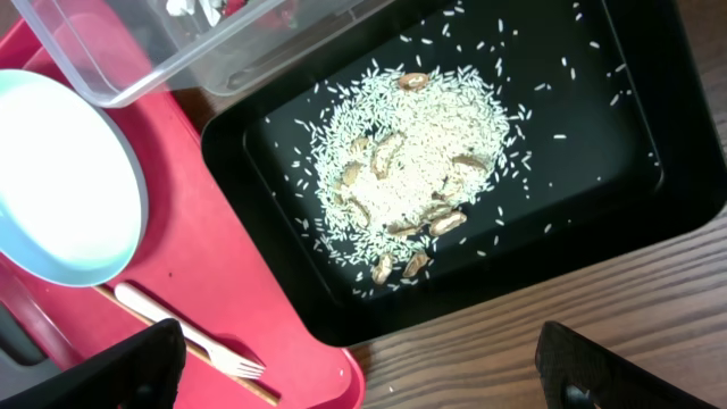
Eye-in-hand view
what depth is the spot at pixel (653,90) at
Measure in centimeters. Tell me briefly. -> About 21.0 centimeters from the camera.
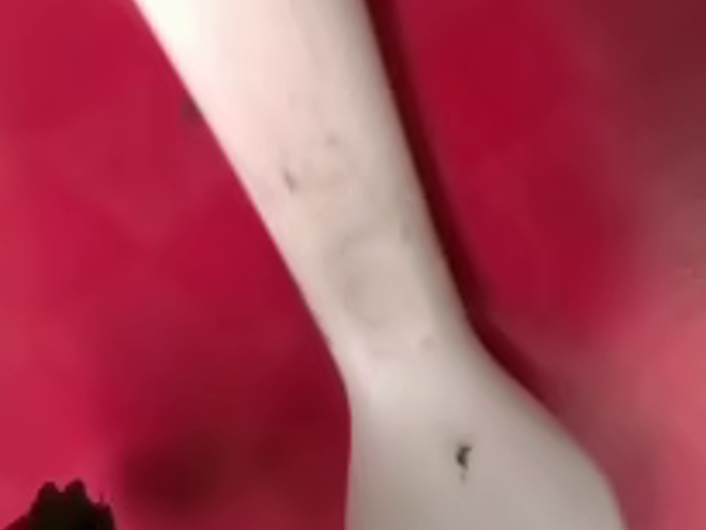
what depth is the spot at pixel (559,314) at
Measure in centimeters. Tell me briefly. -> About 10.9 centimeters from the camera.
